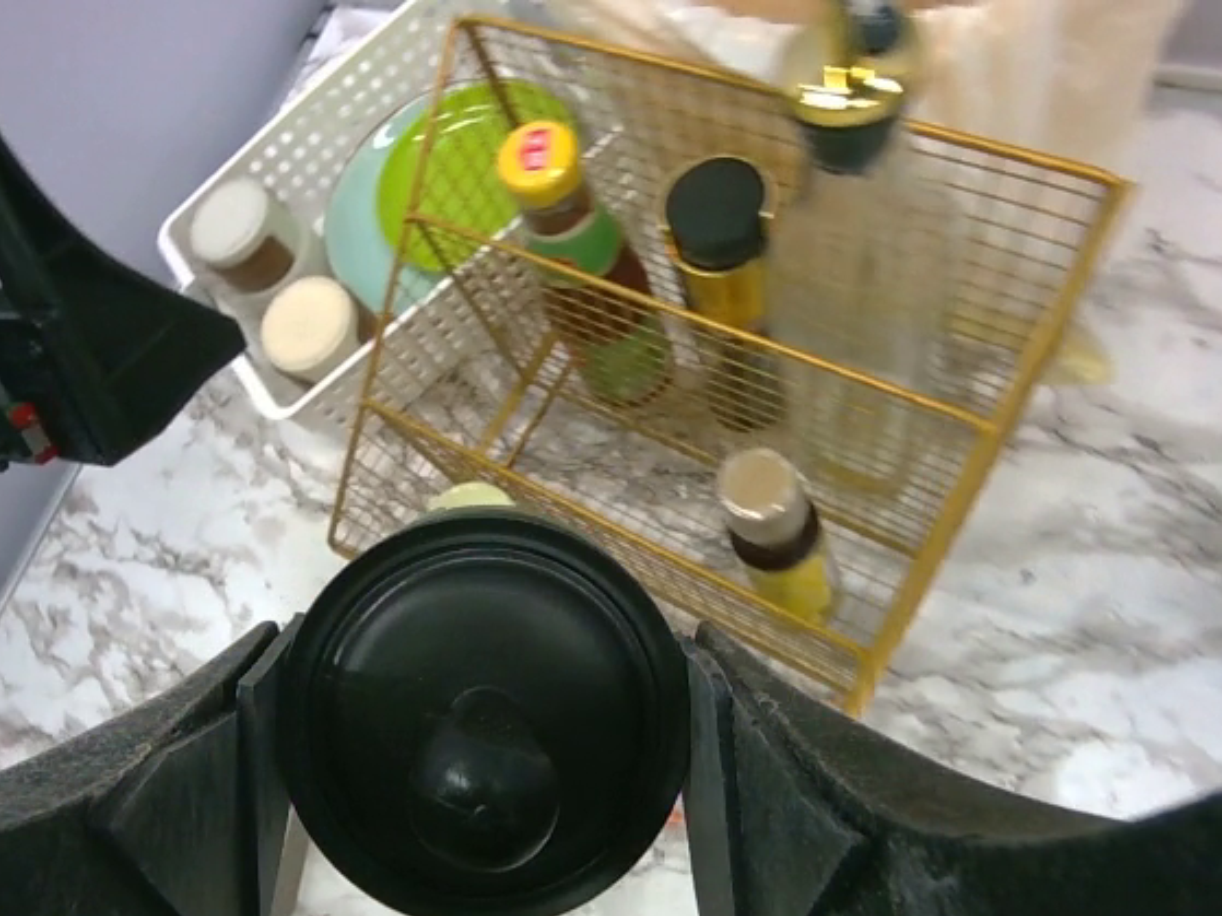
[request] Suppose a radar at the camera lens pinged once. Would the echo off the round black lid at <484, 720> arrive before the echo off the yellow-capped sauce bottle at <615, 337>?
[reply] yes
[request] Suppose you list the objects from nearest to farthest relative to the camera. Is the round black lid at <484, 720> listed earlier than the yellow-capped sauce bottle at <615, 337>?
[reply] yes
